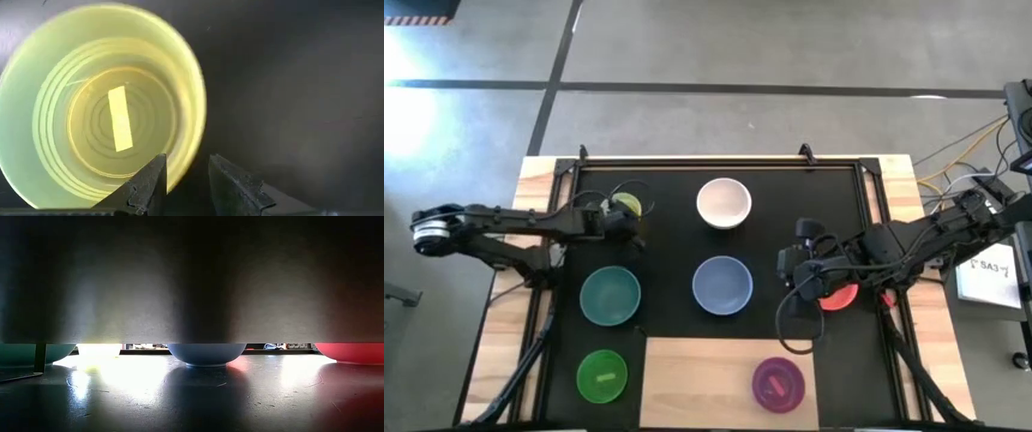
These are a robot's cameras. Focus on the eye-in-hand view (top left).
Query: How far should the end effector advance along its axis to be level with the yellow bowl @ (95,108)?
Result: 5.3 centimeters.
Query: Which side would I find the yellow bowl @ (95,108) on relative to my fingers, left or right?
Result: Left.
